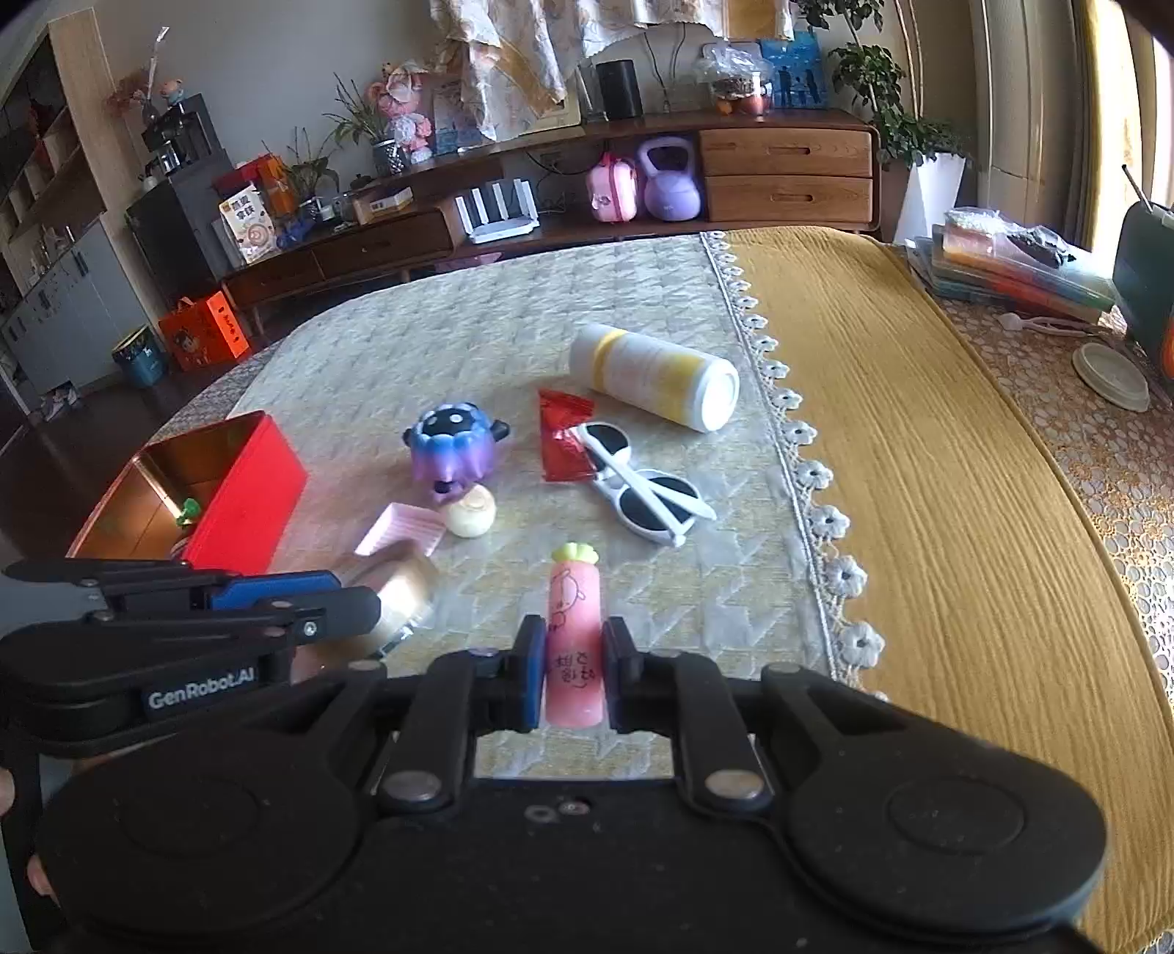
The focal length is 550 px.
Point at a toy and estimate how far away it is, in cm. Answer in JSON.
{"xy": [450, 442], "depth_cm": 29.7}
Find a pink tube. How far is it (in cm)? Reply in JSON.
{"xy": [577, 617], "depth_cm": 13.8}
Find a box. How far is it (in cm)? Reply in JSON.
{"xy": [238, 468], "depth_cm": 30.2}
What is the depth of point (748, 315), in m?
0.406
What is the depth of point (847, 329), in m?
0.371
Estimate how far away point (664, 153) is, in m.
1.369
